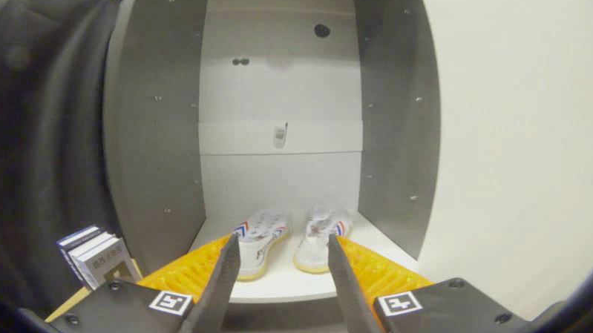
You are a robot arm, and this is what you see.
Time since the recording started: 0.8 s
**Based on this photo, what's the distance between the shoe cabinet at (154, 110) and the spot at pixel (123, 90)?**
about 3.0in

**How much is the distance from the spot at pixel (432, 173) to the spot at pixel (143, 102)?**
about 14.4in

**So how far away from us is the shoe cabinet at (154, 110) in this picture?**
about 10.0in

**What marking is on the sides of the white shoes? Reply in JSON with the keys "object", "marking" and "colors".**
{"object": "white shoes", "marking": "stripes", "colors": ["red", "blue"]}

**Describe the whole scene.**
An open compartment with grey sides and a pale back panel holds a pair of white shoes on its floor. Dark fabric hangs on the left, with what look like some books or boxes below it, and a plain pale surface fills the right side. The black and orange fingers of a gripper reach in from the bottom, with square black-and-white markers on them.

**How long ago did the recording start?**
The recording started 0.8 s ago.

**Which one is more distant from the lens: the spot at pixel (157, 231) or the spot at pixel (409, 53)?**
the spot at pixel (409, 53)

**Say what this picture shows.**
A gripper with orange and black fingers is facing an open cabinet compartment that has a pair of white shoes at the bottom.

